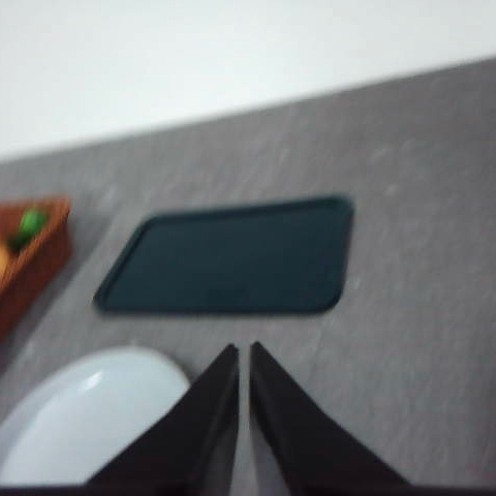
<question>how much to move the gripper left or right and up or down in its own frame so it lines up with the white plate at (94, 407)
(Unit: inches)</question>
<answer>The alignment correction needed for the white plate at (94, 407) in the tool frame is 4.9 inches to the left and 7.8 inches down.</answer>
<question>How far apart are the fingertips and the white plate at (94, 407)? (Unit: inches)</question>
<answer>The fingertips are 12.6 inches from the white plate at (94, 407).</answer>
